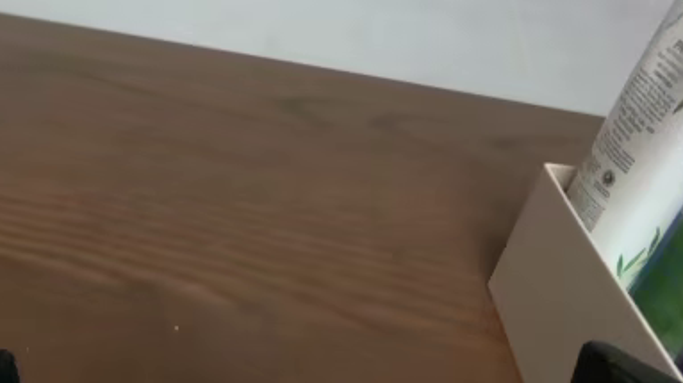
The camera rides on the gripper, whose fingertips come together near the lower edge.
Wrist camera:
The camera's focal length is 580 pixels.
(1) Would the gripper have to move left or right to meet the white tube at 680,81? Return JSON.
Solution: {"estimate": "right"}
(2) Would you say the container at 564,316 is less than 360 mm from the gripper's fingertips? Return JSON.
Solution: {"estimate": true}
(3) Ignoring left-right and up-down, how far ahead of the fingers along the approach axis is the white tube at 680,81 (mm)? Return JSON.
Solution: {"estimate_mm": 162}
